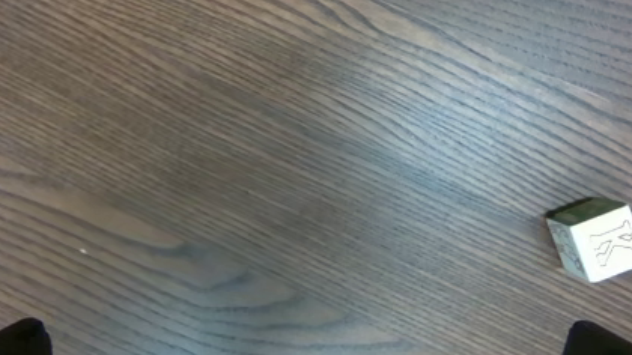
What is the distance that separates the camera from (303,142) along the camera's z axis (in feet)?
0.88

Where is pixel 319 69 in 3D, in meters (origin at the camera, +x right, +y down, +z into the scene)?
(0.002, -0.058, 0.265)

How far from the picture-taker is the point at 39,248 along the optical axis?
10.87 inches

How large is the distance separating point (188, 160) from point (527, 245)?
19.2cm

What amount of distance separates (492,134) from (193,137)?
0.16m

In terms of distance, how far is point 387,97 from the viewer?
10.43 inches

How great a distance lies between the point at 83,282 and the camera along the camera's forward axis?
0.28 metres

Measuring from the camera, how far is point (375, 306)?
27.4 cm

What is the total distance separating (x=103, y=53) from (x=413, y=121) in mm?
175

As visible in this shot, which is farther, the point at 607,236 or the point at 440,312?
the point at 440,312

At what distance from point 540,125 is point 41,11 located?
0.921 feet

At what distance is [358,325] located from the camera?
276 millimetres

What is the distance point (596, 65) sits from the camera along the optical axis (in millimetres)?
261

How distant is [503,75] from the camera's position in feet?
0.86

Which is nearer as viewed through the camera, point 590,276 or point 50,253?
point 590,276

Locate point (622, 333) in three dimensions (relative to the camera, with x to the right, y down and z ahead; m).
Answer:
(0.168, 0.085, 0.272)

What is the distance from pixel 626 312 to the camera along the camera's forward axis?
0.27 metres

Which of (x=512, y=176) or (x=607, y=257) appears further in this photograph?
(x=512, y=176)

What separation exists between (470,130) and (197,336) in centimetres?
19.1

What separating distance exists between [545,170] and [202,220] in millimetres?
189

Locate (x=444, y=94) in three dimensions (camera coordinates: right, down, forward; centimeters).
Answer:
(6.9, -4.5, 26.4)
